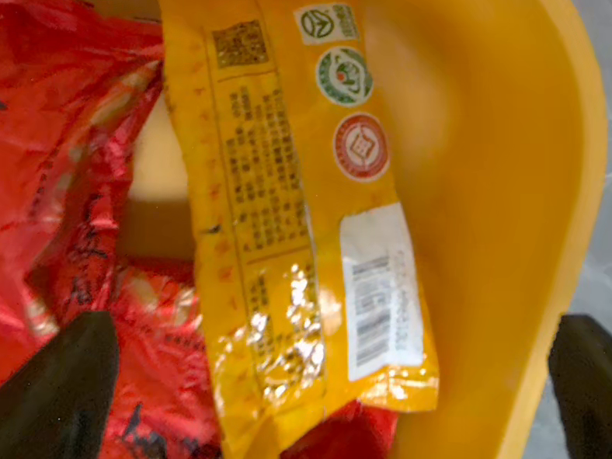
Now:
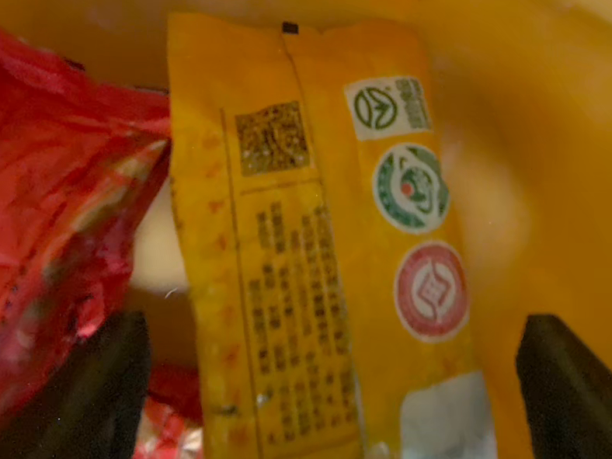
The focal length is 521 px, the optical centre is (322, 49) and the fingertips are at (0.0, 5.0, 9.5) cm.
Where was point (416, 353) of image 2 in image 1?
[350, 189]
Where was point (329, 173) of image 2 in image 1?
[283, 67]
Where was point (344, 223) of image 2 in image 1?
[295, 100]
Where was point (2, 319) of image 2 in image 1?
[40, 188]
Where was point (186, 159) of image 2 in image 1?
[176, 61]
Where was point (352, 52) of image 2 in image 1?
out of view
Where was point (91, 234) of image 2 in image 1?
[105, 127]
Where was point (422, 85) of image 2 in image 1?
[353, 9]
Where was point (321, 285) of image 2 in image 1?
[279, 141]
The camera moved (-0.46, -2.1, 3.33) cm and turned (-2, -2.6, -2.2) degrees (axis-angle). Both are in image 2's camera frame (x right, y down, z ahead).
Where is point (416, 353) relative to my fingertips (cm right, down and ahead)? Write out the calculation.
Match in image 1: (350, 189)
Lens distortion: small
Without the rotation = (350, 189) rotated by (2, 2.6, 2.2) degrees = (368, 172)
Disparity in y = 172 - 353 = -181 px
Pixels from centre = 172 - 49 = 123 px
Depth = (focal length · move down - pixels from centre · move ahead) / disparity = (521 · (-2.1) - 123 · 3.33) / (-181) = (-1094.1 - 409.59) / (-181) = -1503.69 / (-181) = 8.3 cm
Right of the camera ≈ 1.5 cm
Down from the camera ≈ 4.5 cm
Offset = (right, down, depth) - fingertips = (1.5, 4.5, 8.3) - (0.0, 5.0, 9.5) = (1.5, -0.5, -1.2) cm
Would closing now pinch that exact spot? yes
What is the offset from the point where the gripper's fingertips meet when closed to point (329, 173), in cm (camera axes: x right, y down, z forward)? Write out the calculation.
Match in image 1: (283, 67)
Lens distortion: small
Without the rotation = (283, 67) rotated by (2, 2.6, 2.2) degrees = (306, 48)
Disparity in y = 48 - 173 = -125 px
Pixels from centre = 48 - 49 = -1 px
Depth = (focal length · move down - pixels from centre · move ahead) / disparity = (521 · (-2.1) - (-1) · 3.33) / (-125) = (-1094.1 - (-3.33)) / (-125) = -1090.77 / (-125) = 8.7 cm
Right of the camera ≈ 0.1 cm
Down from the camera ≈ 1.9 cm
Offset = (right, down, depth) - fingertips = (0.1, 1.9, 8.7) - (0.0, 5.0, 9.5) = (0.1, -3.1, -0.8) cm
Would closing now pinch that exact spot? no
